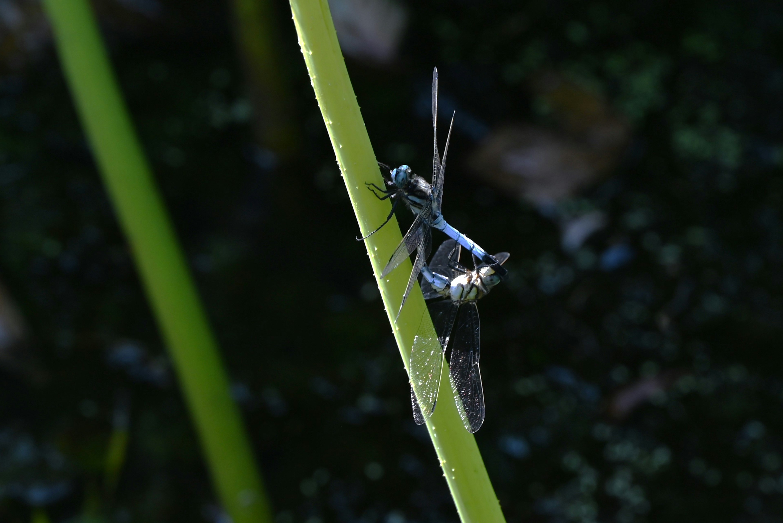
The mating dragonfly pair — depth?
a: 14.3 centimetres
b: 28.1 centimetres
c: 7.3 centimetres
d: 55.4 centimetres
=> b: 28.1 centimetres
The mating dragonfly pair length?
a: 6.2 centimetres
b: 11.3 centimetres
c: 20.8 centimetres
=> b: 11.3 centimetres
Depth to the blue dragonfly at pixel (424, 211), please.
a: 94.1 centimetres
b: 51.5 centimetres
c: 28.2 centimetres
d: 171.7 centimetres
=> c: 28.2 centimetres
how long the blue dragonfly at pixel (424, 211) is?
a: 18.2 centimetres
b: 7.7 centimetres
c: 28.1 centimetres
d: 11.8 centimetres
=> b: 7.7 centimetres
